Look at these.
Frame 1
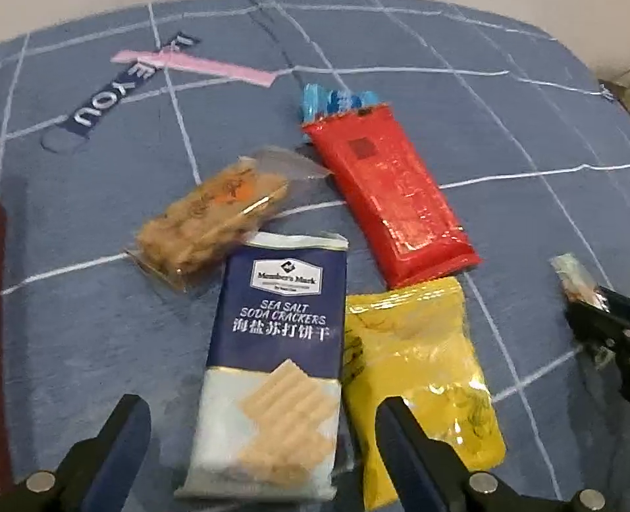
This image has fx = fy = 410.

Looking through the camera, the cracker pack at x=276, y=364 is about 15.0 cm away.
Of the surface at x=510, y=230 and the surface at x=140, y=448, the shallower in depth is the surface at x=140, y=448.
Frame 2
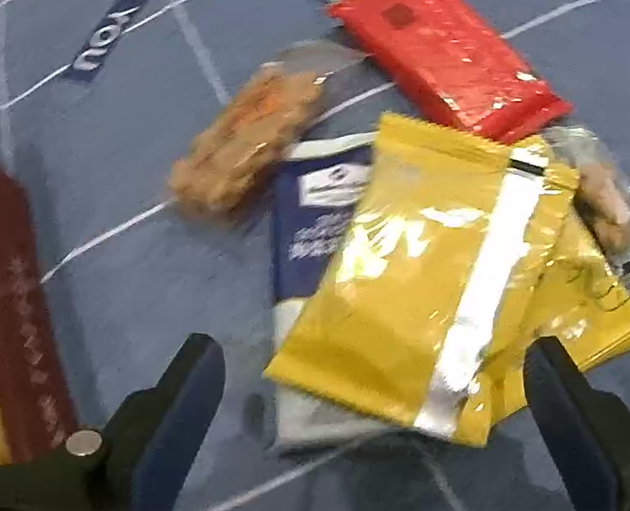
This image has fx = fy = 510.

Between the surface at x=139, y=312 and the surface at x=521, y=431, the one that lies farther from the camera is the surface at x=139, y=312.
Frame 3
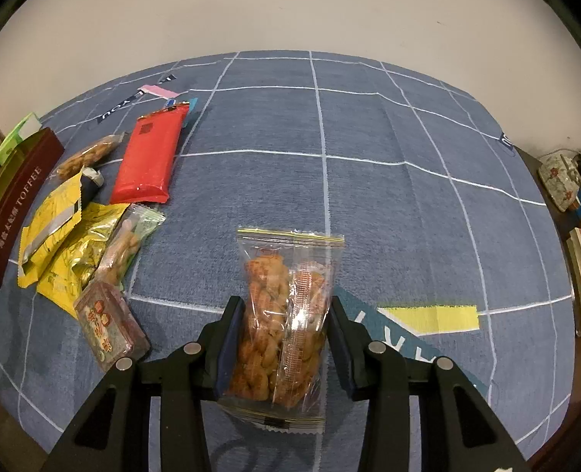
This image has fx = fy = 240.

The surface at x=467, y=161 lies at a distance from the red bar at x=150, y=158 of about 30.8 cm.
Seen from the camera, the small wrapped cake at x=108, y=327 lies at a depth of 9.0 cm.
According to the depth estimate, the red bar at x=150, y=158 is 15.9 cm from the camera.
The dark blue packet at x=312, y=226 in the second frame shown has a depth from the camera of 18.2 cm.
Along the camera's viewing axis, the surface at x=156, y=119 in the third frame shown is 17.7 cm out.
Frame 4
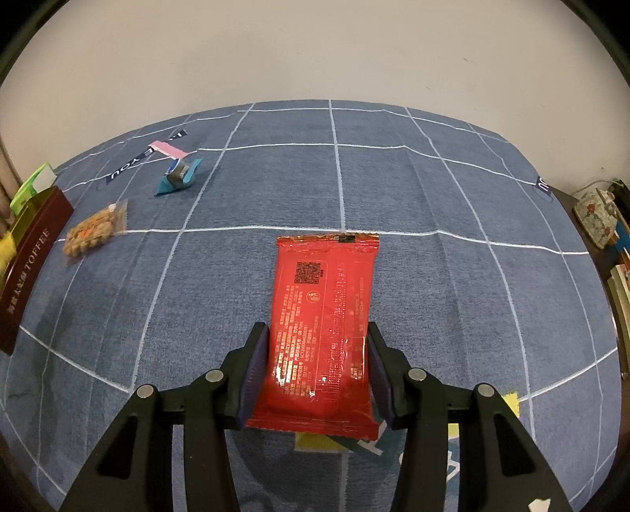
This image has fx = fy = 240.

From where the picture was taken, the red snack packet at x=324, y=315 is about 11.3 cm away.
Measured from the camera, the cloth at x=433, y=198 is 18.8 cm away.
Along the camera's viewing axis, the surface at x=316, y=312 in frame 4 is 11.5 cm out.
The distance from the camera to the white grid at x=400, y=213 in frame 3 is 15.7 cm.
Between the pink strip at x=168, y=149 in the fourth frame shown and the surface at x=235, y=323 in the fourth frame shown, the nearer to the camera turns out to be the surface at x=235, y=323 in the fourth frame shown.
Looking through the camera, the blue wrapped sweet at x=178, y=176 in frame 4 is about 18.3 cm away.
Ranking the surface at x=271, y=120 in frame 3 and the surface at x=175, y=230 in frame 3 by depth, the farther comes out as the surface at x=271, y=120 in frame 3.
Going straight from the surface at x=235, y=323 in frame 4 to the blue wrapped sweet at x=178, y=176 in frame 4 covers 14.7 cm.
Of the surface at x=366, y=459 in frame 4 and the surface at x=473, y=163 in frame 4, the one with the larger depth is the surface at x=473, y=163 in frame 4.
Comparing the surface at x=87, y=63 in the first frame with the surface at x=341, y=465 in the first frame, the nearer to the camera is the surface at x=341, y=465 in the first frame.
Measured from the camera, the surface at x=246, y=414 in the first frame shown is 13.9 cm away.
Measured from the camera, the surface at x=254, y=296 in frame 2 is 19.4 cm away.
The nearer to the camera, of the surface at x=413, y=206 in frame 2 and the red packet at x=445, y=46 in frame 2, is the surface at x=413, y=206 in frame 2.
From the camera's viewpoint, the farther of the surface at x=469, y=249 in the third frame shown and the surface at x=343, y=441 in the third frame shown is the surface at x=469, y=249 in the third frame shown.
